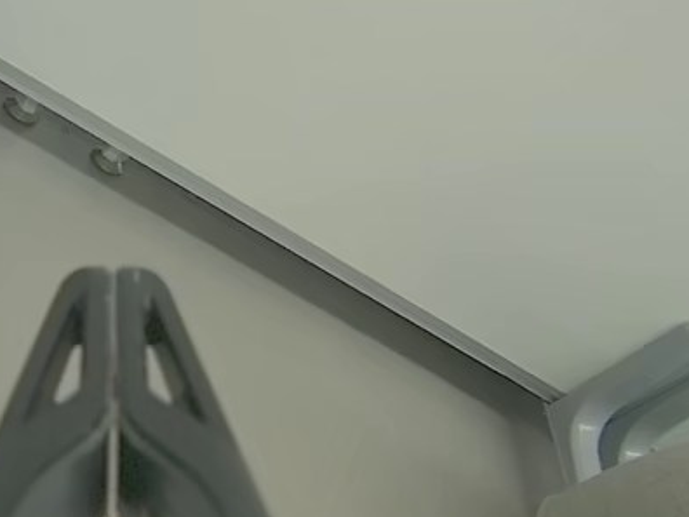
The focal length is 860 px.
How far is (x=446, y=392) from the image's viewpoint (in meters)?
1.01

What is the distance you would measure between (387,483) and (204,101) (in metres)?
0.40

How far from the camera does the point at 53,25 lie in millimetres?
686

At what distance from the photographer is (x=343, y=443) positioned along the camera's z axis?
2.758 ft

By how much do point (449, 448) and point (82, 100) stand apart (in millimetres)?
524

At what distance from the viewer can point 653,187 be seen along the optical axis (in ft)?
2.75

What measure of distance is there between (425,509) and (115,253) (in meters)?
0.38

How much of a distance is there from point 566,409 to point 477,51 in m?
0.44

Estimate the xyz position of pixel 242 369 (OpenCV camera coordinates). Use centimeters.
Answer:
(-9.3, 10.4, 80.3)

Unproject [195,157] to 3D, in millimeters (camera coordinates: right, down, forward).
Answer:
(-135, -95, 788)

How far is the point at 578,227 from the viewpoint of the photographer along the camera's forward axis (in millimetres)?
863

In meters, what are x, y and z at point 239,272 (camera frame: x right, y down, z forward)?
(-0.107, 0.014, 0.889)

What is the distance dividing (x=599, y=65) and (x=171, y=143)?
13.96 inches

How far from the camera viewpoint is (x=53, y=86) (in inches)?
28.57

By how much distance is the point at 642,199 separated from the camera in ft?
2.77

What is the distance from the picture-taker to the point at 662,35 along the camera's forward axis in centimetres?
74.0

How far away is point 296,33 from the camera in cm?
71.1
